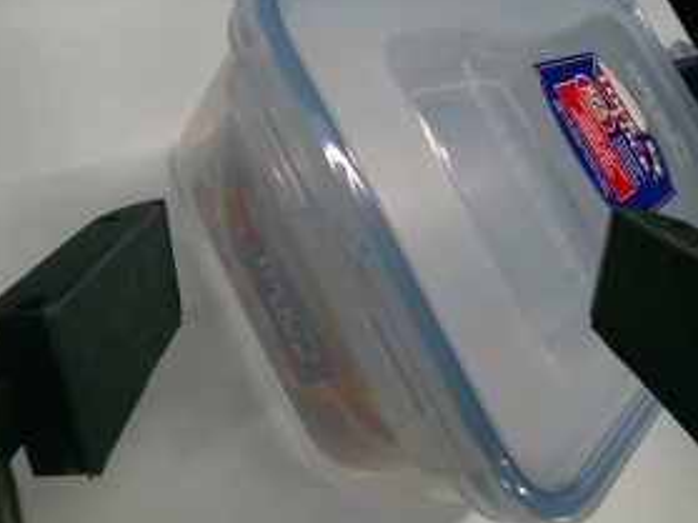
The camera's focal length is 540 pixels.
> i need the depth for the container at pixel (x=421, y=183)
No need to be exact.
Roughly 0.11 m.
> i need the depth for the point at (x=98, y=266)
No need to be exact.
Roughly 0.08 m.
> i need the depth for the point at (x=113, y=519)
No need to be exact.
Roughly 0.12 m.
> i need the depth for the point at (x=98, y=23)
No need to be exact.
Roughly 0.16 m.
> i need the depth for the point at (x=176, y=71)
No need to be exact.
Roughly 0.17 m.
